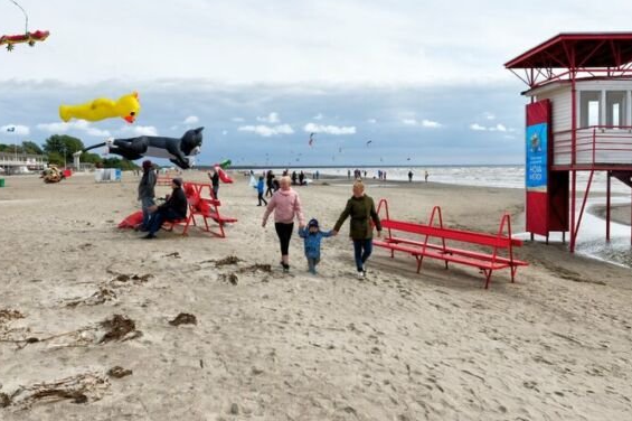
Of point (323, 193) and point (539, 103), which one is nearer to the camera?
point (539, 103)

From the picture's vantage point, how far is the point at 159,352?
5.24 m

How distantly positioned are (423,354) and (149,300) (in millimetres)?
3598

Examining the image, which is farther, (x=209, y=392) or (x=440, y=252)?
(x=440, y=252)

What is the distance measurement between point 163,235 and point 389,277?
5796 mm

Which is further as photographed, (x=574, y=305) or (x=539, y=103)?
(x=539, y=103)

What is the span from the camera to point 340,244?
497 inches

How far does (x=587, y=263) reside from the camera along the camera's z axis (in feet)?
45.5

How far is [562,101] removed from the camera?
16079 millimetres

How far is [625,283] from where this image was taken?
37.0 ft

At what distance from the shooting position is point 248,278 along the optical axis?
334 inches

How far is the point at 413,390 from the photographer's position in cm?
488

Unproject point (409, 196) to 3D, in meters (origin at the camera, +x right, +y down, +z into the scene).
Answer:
(7.01, -1.12, 39.65)

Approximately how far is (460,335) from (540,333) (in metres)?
1.23

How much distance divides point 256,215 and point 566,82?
10802mm

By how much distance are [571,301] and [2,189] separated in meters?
38.6

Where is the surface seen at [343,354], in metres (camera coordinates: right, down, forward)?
(0.28, 1.48, 5.54)

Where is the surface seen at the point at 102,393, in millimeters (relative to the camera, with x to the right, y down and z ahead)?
(-1783, 1512, 4339)

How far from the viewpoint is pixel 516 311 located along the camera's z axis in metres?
8.01

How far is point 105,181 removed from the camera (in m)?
52.0

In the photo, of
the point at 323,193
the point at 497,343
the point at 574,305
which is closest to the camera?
the point at 497,343

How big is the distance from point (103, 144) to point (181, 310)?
43.2 feet

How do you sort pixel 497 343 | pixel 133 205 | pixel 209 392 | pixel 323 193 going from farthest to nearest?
pixel 323 193 → pixel 133 205 → pixel 497 343 → pixel 209 392
